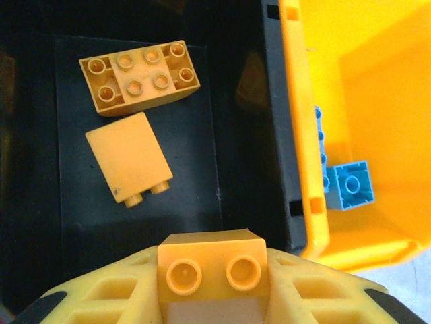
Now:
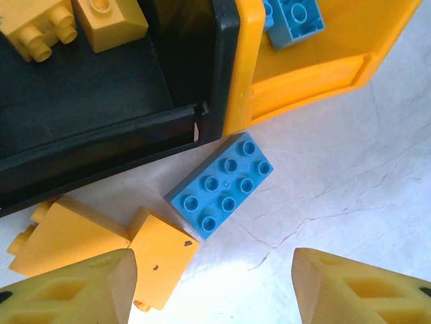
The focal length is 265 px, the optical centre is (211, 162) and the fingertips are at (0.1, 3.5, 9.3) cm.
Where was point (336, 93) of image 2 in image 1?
[377, 267]
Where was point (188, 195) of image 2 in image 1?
out of view
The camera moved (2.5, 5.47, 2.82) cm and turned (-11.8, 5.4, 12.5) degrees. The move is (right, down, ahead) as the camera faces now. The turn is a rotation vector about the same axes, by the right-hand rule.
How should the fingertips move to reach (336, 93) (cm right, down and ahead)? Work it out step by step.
Match in image 1: (377, 267)
Lens distortion: small
Corrected for the turn = (377, 267) rotated by (11.8, -5.4, -12.5) degrees = (349, 173)
Disparity in y = 173 - 93 = 80 px
Pixels from centre = 173 - 162 = 11 px
Depth = (focal length * move down - pixels from centre * move ahead) / disparity = (265 * 5.47 - 11 * 2.82) / 80 = (1449.55 - 31.02) / 80 = 1418.53 / 80 = 17.7 cm
Right of the camera = (x - centre x) * depth / focal length = (336 - 211) * 17.7 / 265 = 8.3 cm
Down from the camera = (y - centre y) * depth / focal length = (93 - 162) * 17.7 / 265 = -4.6 cm
From the fingertips = (right, down, depth) - fingertips = (8.3, -4.6, 17.7) - (0.1, 3.5, 9.3) = (8.2, -8.1, 8.4) cm
Would closing now pinch that exact spot? no
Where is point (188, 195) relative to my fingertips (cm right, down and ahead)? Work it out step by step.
Match in image 1: out of view, so can't triangulate
Depth ≈ 15.0 cm
Right of the camera = (x - centre x) * depth / focal length = (188 - 211) * 15.0 / 265 = -1.3 cm
Down from the camera = (y - centre y) * depth / focal length = (195 - 162) * 15.0 / 265 = 1.9 cm
From the fingertips = (right, down, depth) - fingertips = (-1.3, 1.9, 15.0) - (0.1, 3.5, 9.3) = (-1.4, -1.6, 5.7) cm
Would closing now pinch that exact spot? no
